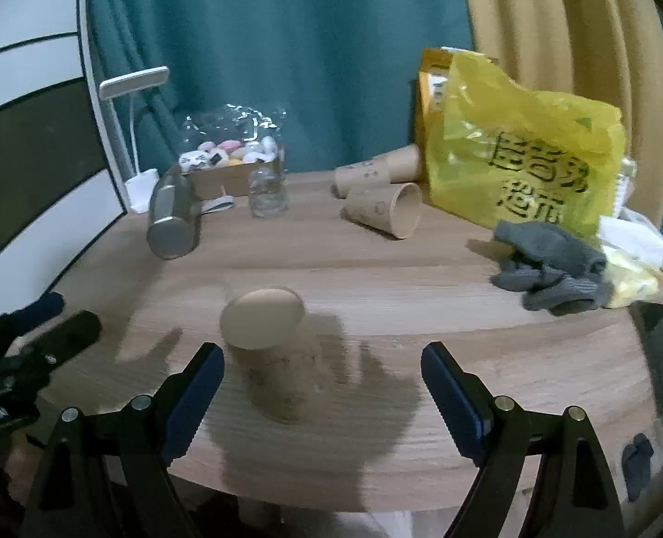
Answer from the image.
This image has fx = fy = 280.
What is the distance between the camera and the point at (148,404), in centimetres? No need to be exact.

It's roughly 6 centimetres from the lens.

Estimate depth: the point at (353,269). (in centimetres) No need to be exact.

Depth: 32 centimetres.

depth of the point at (294,240)
(in centimetres) No need to be exact.

The depth is 39 centimetres.

dist the point at (353,269) to the point at (243,228), in centimetres? No need to be exact.

~20 centimetres

